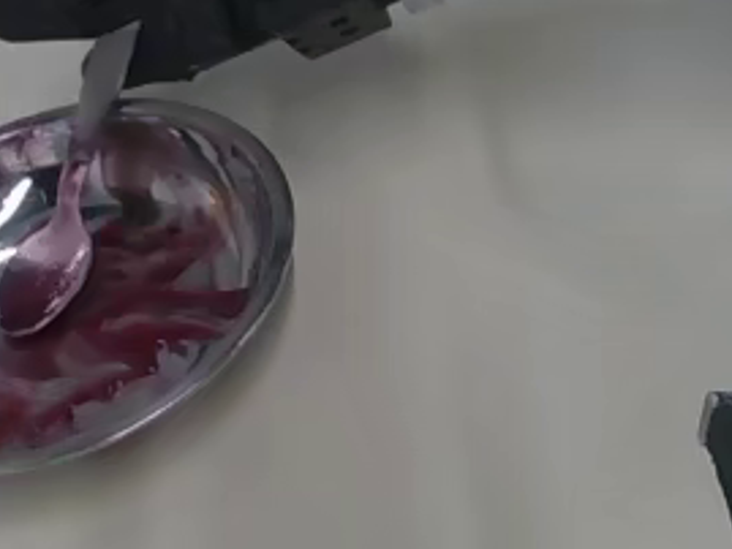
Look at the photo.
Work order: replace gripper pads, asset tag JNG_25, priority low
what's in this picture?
A shiny metal dish with a spoon and dark red residue sits on a pale surface, with dark parts at the top and right edges.
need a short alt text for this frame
Metal dish with reddish residue
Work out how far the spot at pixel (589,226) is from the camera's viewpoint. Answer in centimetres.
about 30.0 cm
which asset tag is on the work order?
The asset tag is JNG_25.
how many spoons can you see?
Just one
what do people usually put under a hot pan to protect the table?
A trivet or heat mat
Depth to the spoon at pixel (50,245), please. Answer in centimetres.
about 31.4 cm
